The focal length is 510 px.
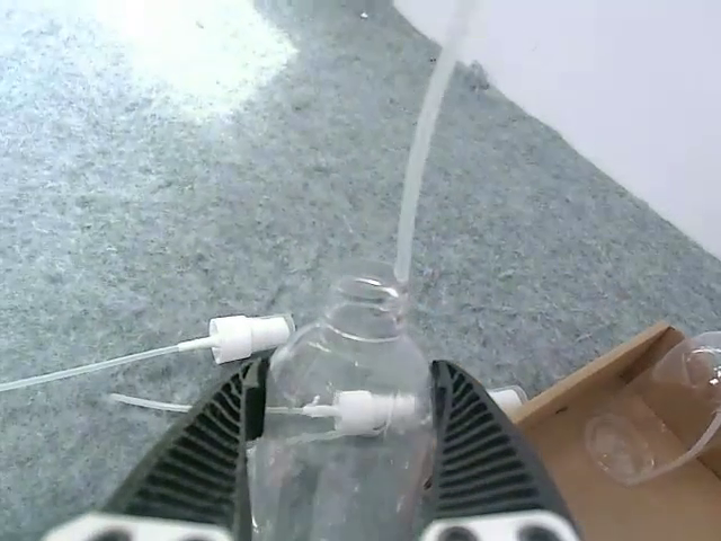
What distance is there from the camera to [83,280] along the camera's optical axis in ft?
0.896

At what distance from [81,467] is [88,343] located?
6.1 cm

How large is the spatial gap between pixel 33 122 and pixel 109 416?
0.216m

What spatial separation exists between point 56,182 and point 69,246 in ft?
0.170

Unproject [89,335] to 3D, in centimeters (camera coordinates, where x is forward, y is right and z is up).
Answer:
(25.6, -14.1, -3.2)

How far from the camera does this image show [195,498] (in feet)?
0.268

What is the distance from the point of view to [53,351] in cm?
24.7

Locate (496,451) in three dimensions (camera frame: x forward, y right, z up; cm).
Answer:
(9.4, 2.3, -3.3)

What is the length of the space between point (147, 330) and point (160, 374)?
0.028 m

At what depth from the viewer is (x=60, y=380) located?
0.238 metres

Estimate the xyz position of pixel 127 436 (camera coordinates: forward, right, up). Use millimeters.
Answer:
(230, -109, -74)

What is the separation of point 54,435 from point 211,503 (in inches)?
7.29

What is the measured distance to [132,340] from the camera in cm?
25.9

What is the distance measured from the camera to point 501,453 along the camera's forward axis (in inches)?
3.66

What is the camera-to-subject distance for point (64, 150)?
12.73 inches

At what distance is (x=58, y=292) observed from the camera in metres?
0.266

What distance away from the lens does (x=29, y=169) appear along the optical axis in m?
0.308
